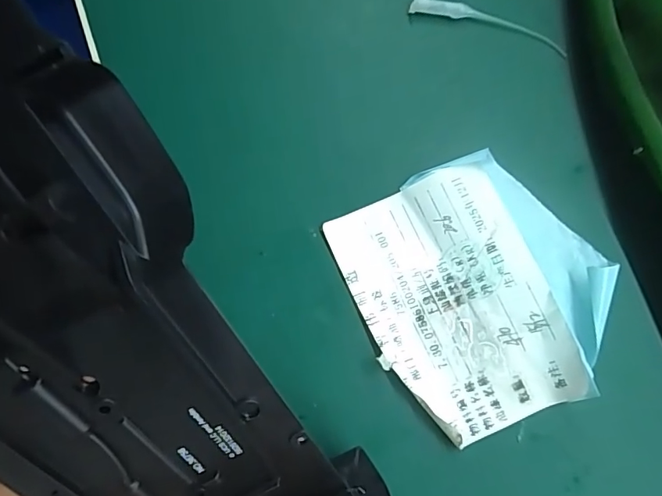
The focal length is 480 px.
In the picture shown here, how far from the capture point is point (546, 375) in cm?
18.1

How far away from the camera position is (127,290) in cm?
9.3

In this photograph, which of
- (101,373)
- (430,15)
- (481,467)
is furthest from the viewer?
(430,15)

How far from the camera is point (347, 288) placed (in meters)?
0.19

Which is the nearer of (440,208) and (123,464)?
(123,464)

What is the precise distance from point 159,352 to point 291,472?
0.169 feet

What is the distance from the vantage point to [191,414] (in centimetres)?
11.2

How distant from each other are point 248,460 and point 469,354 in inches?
3.84

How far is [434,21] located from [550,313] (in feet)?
0.44

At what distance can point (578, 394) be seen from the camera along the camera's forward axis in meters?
0.17

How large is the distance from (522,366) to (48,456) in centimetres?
15.8

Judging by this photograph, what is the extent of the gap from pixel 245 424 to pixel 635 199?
16.9cm

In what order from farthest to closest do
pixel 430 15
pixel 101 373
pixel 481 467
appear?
pixel 430 15
pixel 481 467
pixel 101 373

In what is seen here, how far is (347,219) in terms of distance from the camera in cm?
19.6

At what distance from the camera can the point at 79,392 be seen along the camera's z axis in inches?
4.01

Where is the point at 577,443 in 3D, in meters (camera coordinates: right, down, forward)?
(0.092, 0.073, 0.179)

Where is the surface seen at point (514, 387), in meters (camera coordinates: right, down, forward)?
(0.069, 0.053, 0.182)

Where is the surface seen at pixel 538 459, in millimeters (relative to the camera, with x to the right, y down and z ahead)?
(77, 79, 176)

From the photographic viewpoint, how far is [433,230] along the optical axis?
0.19m

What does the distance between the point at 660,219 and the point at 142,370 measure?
0.19 meters

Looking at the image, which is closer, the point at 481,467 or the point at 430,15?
the point at 481,467

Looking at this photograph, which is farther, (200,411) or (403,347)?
(403,347)

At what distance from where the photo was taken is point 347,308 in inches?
7.33
